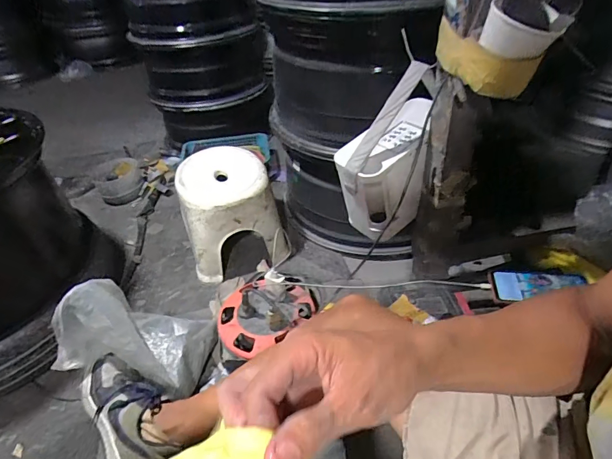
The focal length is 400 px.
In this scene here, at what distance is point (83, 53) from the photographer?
1749mm

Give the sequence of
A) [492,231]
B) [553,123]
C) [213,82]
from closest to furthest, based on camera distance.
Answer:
[553,123] → [213,82] → [492,231]

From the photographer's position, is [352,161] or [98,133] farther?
[98,133]

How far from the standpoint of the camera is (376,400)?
0.232 meters

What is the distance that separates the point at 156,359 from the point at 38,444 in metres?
0.266

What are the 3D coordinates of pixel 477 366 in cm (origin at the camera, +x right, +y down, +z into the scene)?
(13.3, 10.7, 30.8)

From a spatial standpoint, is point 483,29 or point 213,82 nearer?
point 483,29

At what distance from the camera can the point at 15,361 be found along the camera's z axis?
0.765 metres

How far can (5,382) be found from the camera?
775 millimetres

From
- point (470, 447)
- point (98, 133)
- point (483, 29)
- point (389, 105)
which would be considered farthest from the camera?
point (98, 133)

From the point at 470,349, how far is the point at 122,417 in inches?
23.61

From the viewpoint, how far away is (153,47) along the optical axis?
1.043m

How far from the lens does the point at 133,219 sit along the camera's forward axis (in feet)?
3.831

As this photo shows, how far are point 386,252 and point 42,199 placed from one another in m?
0.804

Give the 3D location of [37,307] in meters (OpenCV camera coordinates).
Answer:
(-0.559, 0.161, 0.831)

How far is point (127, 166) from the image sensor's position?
1281 millimetres

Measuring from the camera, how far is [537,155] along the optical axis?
1.137m

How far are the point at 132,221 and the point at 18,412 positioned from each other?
0.533m

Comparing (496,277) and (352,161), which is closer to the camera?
(352,161)

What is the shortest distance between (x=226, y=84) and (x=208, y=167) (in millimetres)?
350

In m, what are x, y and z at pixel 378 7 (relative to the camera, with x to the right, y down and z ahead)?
(0.123, -0.377, 0.673)

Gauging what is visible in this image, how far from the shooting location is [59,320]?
0.693 meters

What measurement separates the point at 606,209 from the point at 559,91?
379 millimetres
